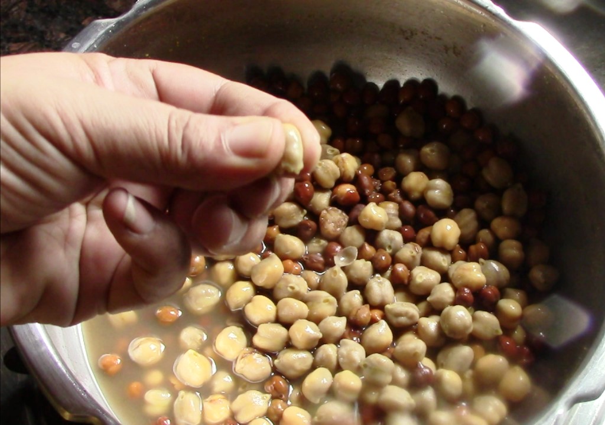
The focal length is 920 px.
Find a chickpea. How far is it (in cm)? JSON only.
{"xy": [192, 369], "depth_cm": 30.1}
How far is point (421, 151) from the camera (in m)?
0.347
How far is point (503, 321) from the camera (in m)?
0.313
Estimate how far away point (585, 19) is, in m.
0.369
